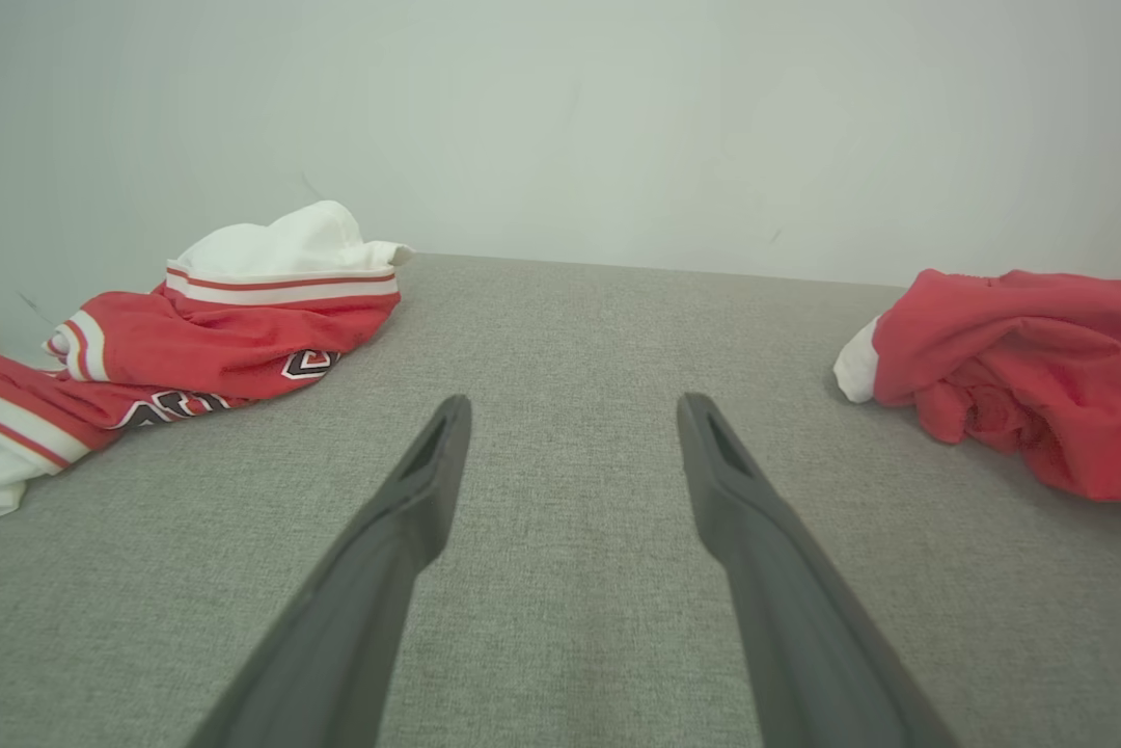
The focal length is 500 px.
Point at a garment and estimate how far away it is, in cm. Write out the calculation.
Position in the image: (1055, 375)
Opposite edges: (1028, 465), (1080, 276)
Span in pixels = √((1080 − 1028)² + (465 − 276)²) = 196 px
True span ≈ 10.1 cm
Distance from the camera = focal length × true span / span in pixels = 500 × 10.1 / 196 = 25.8 cm
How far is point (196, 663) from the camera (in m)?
0.177
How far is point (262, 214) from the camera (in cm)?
66.6
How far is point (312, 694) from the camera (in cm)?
5.6
